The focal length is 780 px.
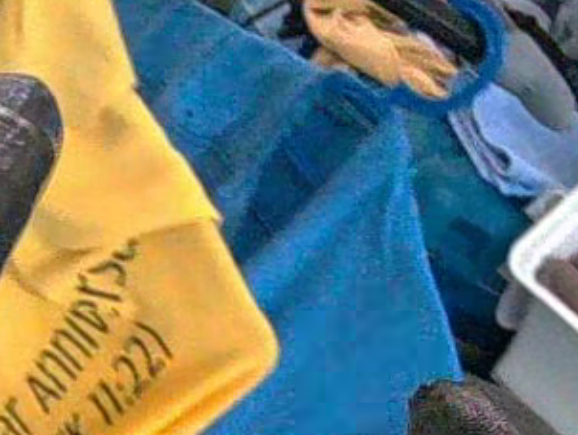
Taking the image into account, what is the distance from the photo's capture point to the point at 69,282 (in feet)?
0.965

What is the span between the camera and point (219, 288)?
293mm

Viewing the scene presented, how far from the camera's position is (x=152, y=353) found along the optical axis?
0.294 meters

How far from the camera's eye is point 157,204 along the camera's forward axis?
0.295m

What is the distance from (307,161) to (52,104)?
12.29 inches

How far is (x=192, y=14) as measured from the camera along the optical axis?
41.0 cm

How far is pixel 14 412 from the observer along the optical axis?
29.3 centimetres

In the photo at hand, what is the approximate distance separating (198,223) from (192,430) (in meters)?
0.078

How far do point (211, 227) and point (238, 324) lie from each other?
38 millimetres

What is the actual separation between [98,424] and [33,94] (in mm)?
229

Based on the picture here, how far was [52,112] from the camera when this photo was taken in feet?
0.300

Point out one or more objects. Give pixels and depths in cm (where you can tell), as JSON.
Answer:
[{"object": "yellow shirt", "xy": [75, 299], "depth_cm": 29.5}, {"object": "blue shirt", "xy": [326, 320]}]

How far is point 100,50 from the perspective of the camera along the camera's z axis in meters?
0.301

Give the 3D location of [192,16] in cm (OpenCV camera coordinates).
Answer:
(-5.1, -10.5, 41.0)

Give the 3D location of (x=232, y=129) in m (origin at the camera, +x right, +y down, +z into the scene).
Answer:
(-0.030, -0.045, 0.405)
